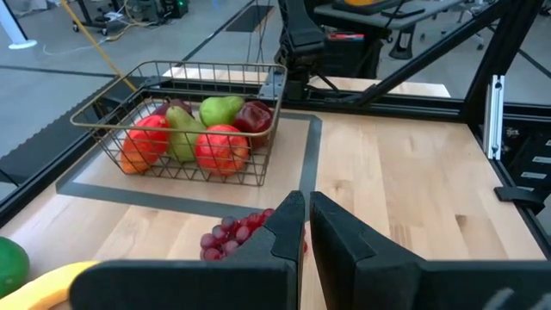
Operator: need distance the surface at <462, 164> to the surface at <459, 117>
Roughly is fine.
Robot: 14 centimetres
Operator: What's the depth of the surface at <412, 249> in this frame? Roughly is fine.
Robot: It's 35 centimetres away.
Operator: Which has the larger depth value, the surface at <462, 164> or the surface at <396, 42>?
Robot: The surface at <396, 42> is further.
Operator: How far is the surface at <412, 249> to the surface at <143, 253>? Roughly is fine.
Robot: Best guess: 34 centimetres.
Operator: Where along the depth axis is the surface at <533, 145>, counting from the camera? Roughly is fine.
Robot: Maybe 56 centimetres.
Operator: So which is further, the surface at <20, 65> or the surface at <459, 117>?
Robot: The surface at <20, 65>, I'd say.
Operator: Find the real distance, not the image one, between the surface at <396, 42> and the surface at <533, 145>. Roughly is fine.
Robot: Approximately 290 centimetres.
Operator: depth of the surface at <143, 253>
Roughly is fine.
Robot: 35 centimetres.
